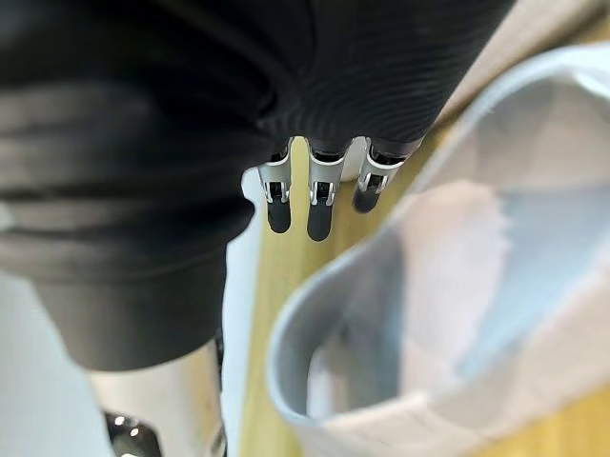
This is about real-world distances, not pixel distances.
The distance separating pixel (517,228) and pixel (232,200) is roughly 6.1 inches.
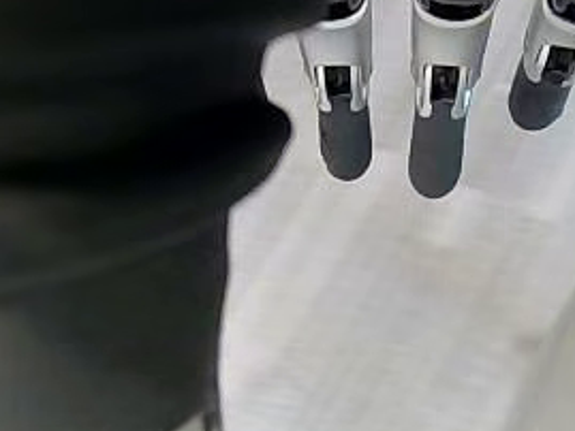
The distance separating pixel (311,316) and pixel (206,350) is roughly 24.8 inches.
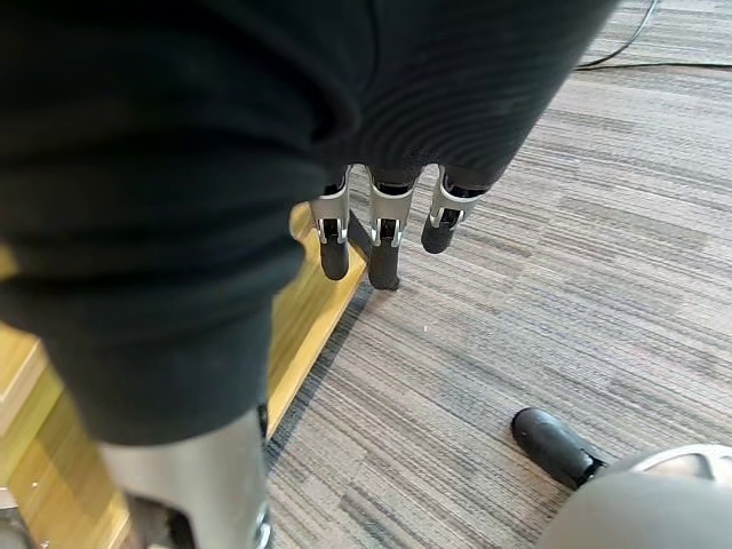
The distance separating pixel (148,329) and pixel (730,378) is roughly 25.8 inches.
